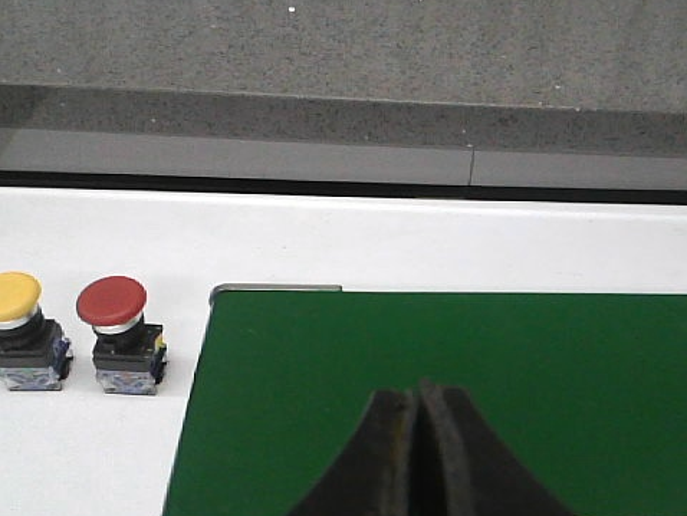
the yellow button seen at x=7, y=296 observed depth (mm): 409
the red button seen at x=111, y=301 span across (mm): 37
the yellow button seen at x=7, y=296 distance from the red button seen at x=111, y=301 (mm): 58
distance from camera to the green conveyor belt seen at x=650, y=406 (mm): 383
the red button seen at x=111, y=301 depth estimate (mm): 411
